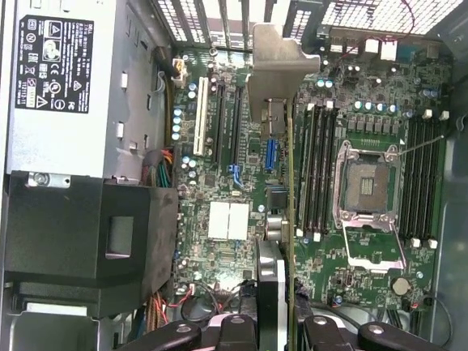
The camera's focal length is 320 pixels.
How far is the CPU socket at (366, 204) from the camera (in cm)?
36.5
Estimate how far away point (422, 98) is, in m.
0.37
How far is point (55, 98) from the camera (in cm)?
21.8
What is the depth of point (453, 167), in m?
0.36
